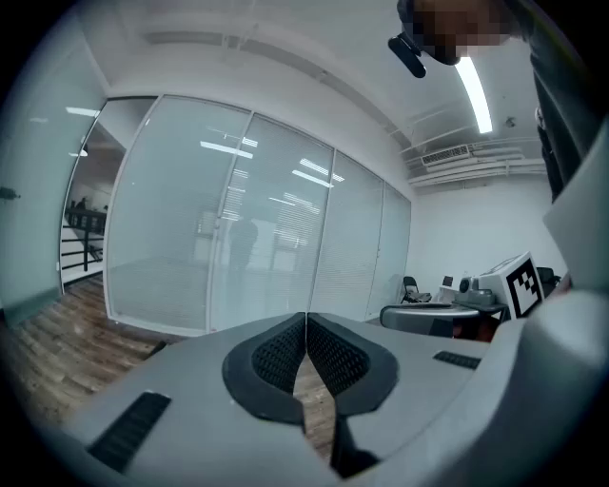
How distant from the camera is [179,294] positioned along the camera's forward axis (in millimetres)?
1041

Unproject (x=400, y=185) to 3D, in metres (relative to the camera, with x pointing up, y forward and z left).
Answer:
(1.202, 2.551, -1.977)

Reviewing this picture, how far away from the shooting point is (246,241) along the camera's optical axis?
1331 millimetres

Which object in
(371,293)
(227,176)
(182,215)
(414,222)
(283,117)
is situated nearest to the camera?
(182,215)

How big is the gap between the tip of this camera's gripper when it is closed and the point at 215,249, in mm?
1363

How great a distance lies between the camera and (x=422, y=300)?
2037 mm

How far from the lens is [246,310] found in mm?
1346

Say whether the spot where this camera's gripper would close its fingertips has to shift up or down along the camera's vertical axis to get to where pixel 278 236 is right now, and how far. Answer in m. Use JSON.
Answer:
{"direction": "up", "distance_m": 0.120}

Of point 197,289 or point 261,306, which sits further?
point 261,306

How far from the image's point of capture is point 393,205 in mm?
2421

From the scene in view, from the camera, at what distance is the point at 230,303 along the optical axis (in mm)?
1271

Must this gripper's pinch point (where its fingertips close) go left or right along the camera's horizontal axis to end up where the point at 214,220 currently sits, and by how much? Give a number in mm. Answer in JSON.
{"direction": "left", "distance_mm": 833}

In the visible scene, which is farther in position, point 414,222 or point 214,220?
point 414,222

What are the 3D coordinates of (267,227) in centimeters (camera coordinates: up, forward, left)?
(15.1, 142.2, 37.4)

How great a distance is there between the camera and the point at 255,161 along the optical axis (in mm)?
1325

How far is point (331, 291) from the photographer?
1.811 m

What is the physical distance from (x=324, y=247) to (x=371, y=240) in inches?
35.44

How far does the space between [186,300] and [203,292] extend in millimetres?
184

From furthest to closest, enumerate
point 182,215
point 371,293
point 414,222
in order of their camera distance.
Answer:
point 414,222 > point 371,293 > point 182,215

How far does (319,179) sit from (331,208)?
0.396 metres

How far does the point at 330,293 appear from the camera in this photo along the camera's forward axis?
1803 mm

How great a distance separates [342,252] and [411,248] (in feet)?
6.790

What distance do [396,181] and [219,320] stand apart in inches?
141.61

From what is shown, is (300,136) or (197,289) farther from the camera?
(300,136)

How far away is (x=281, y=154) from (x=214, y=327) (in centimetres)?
197.0

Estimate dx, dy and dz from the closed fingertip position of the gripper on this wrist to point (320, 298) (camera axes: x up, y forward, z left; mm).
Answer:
(-647, 1625, -185)

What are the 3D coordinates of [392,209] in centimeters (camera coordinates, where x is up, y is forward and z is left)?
(61.6, 240.2, -163.1)
